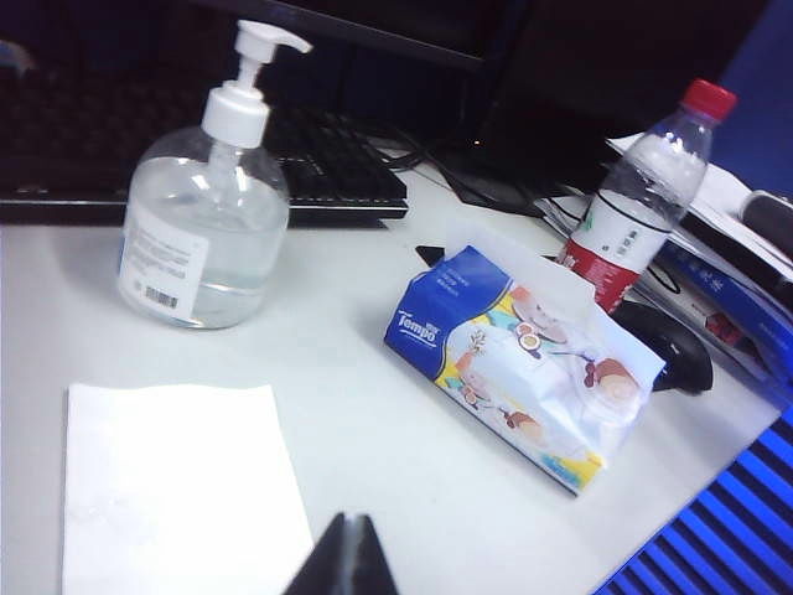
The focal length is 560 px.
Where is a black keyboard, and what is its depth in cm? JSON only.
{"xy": [76, 135], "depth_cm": 37.1}
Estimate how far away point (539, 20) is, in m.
0.623
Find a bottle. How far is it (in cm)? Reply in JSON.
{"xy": [207, 210], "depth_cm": 28.8}
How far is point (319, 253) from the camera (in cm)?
45.2
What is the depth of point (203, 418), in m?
0.281
